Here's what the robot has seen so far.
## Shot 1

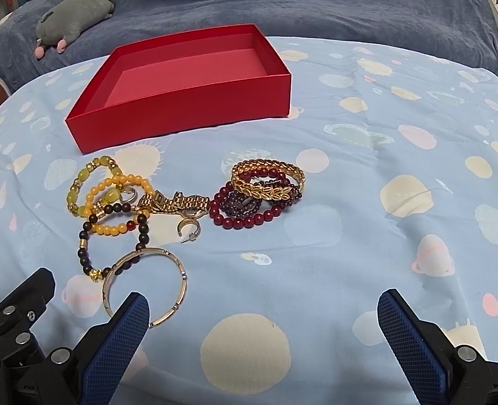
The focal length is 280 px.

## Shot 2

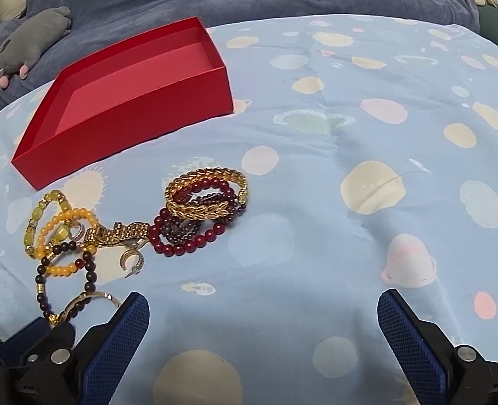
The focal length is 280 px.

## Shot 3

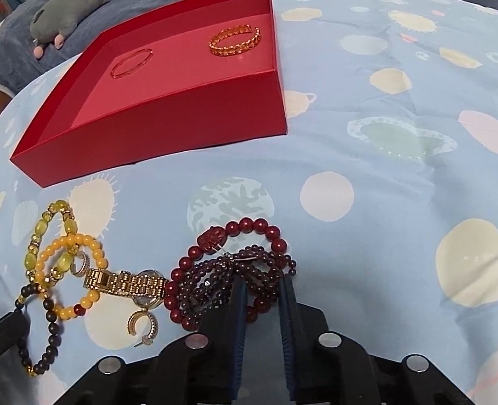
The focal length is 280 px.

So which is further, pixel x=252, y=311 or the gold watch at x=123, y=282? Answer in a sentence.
That's the gold watch at x=123, y=282.
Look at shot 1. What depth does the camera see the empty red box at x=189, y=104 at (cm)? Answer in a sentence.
It's roughly 26.6 cm from the lens.
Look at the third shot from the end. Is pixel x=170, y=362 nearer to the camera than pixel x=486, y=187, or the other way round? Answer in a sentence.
It's pixel x=170, y=362.
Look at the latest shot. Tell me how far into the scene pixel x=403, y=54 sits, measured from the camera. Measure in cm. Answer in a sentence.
The camera is 20.9 cm from pixel x=403, y=54.
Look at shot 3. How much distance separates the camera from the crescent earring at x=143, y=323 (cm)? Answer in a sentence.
The crescent earring at x=143, y=323 sits about 13.7 cm away.
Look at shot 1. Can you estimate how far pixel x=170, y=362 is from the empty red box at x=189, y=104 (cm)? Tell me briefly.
Somewhere around 22.5 cm.
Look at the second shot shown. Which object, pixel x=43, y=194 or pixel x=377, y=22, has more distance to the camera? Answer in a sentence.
That's pixel x=377, y=22.
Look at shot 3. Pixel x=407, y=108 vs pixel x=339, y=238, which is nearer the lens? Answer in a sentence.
I'd say pixel x=339, y=238.
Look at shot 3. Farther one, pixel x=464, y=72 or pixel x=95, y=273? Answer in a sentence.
Pixel x=464, y=72, it's more distant.
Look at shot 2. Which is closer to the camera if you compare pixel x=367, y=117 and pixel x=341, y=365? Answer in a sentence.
The nearer one is pixel x=341, y=365.
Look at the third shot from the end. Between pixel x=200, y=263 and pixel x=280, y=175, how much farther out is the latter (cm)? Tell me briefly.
Estimated 4.6 cm.
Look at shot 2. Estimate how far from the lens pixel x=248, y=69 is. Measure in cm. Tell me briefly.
Depth: 32.8 cm.
